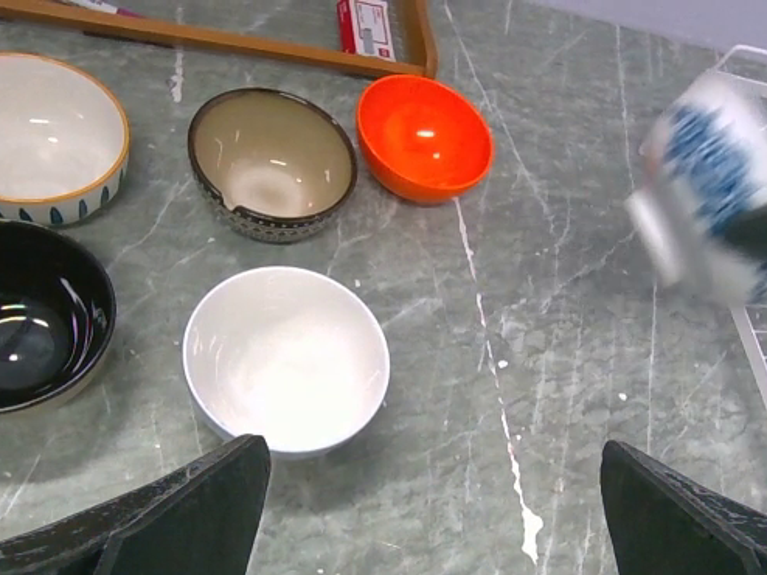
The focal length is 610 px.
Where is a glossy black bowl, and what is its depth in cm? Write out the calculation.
Pixel: (27, 294)
Opposite edges: (29, 224), (29, 406)
Apparent span = 406 − 224 = 182 px
True span ≈ 10.0 cm
Distance from the camera = focal length × true span ÷ apparent span = 610 × 10.0 ÷ 182 = 33.5 cm
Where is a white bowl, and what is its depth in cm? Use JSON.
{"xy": [286, 350], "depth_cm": 40.1}
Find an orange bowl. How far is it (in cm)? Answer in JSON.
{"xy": [427, 146], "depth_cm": 51.1}
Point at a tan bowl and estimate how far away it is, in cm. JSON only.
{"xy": [272, 159], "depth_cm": 45.2}
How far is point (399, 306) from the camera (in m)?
0.467
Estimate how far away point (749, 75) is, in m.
0.803
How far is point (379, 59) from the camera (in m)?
0.523
